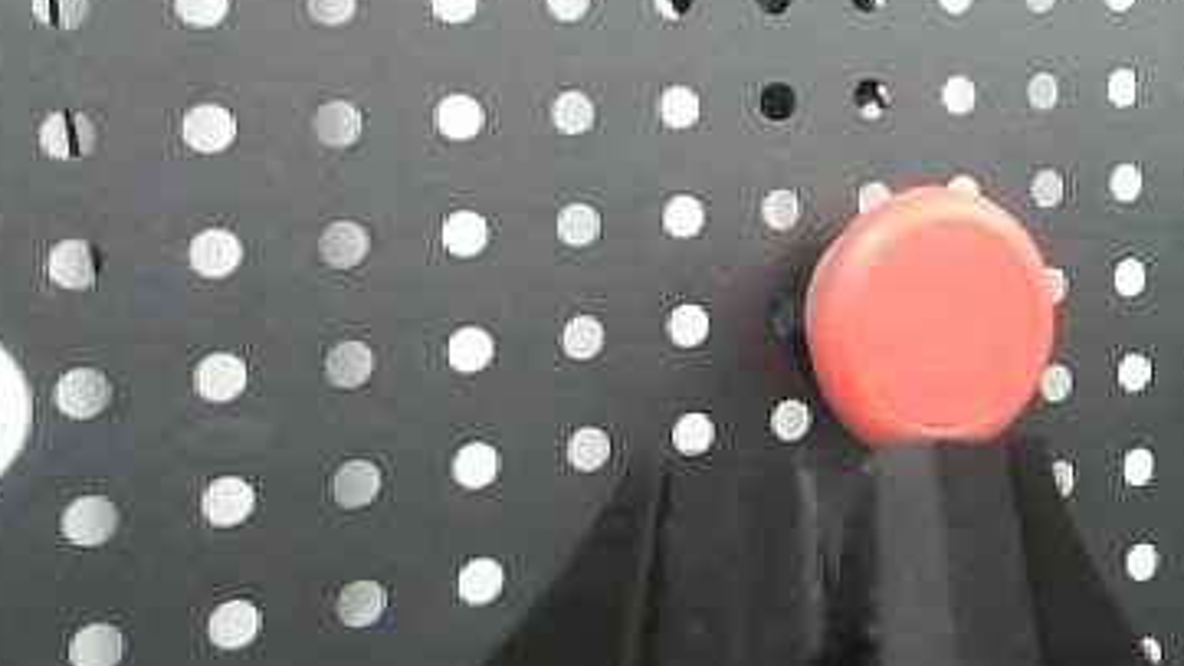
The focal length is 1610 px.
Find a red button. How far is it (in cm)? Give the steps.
Position in the image: (929, 313)
Edges: (808, 314), (1054, 314)
Apparent span = 1054 - 808 = 246 px
Actual span ≈ 3.7 cm
Distance from the camera = focal length · actual span / apparent span = 1610 · 3.7 / 246 = 24.2 cm
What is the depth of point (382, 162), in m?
0.21
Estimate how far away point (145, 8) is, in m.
0.20
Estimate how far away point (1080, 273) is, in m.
0.27
